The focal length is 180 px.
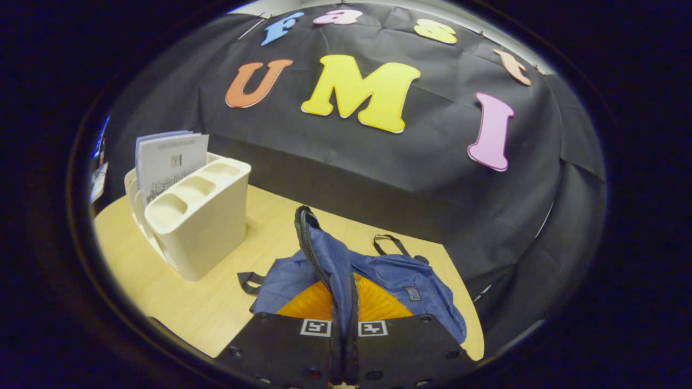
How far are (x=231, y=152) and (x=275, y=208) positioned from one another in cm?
39.4

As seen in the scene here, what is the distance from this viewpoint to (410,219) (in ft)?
1.96

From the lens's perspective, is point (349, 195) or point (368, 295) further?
point (349, 195)

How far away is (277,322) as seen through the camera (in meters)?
0.06

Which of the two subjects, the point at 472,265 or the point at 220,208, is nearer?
the point at 220,208

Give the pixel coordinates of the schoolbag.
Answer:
[411,281]

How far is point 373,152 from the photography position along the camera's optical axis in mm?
531

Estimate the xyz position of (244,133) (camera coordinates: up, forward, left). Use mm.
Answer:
(363, 590, 413)

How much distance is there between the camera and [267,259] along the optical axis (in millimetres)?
361

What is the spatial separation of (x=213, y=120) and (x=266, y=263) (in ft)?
2.61

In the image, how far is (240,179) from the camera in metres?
0.29

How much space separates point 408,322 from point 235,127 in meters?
0.85

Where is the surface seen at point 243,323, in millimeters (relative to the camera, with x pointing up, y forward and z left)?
(-212, 198, 167)

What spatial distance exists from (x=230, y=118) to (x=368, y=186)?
684 millimetres

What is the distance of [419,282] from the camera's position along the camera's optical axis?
12.67 inches

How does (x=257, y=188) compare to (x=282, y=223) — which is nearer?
(x=282, y=223)

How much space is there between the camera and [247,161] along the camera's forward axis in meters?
0.64

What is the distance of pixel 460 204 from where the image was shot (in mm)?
536

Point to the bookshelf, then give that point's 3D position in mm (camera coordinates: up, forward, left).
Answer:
(200,227), at (-30, 215, 230)
